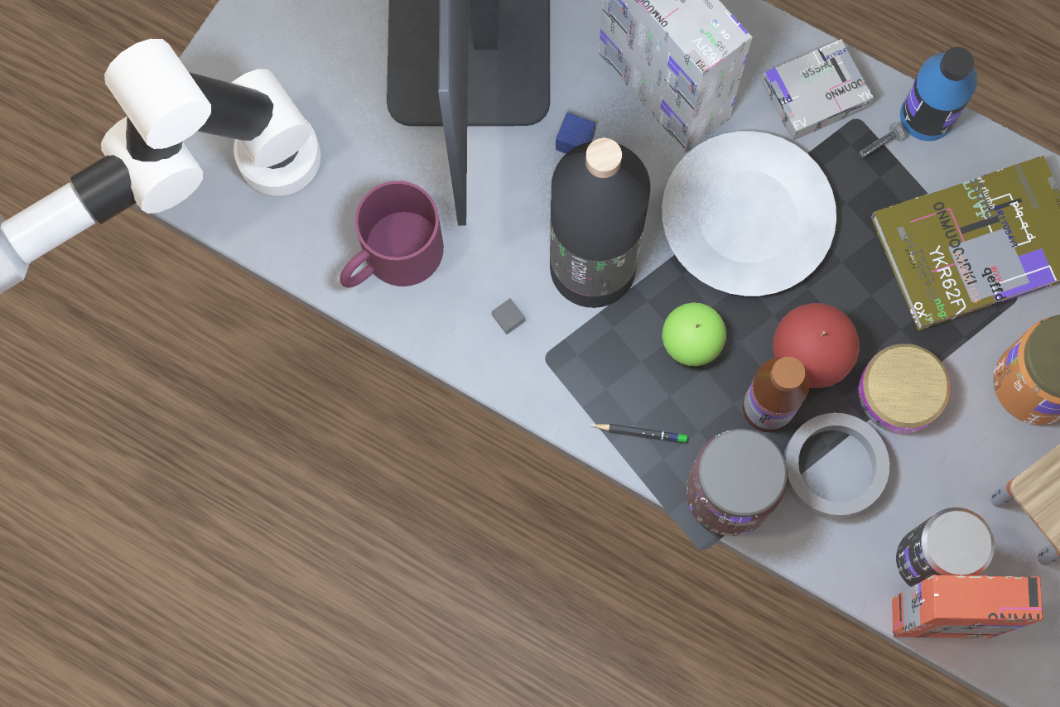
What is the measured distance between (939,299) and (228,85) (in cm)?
72.5

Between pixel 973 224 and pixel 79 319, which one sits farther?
pixel 79 319

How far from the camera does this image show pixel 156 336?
2.64m

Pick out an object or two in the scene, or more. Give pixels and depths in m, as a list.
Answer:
- book (975, 242): 1.703 m

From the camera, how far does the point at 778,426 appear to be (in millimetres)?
1650

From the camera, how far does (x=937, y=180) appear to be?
1.74 meters

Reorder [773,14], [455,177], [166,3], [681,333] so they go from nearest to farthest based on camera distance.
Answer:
1. [455,177]
2. [681,333]
3. [773,14]
4. [166,3]

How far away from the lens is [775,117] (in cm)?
175.8

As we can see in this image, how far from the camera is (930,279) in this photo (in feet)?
5.56

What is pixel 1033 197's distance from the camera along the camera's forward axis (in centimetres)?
171.5

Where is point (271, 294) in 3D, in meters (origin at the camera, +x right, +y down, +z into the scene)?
(-0.407, -0.093, 2.659)

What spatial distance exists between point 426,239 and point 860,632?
3.710 feet

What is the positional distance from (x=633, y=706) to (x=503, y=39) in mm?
1132

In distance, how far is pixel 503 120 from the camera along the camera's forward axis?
174.9 cm

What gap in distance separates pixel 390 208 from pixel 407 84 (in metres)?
0.14

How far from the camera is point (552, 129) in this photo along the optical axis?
69.16 inches

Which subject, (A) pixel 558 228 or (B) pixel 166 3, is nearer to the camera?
(A) pixel 558 228

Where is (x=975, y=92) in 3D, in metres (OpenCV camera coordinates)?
(0.723, -0.423, 2.738)
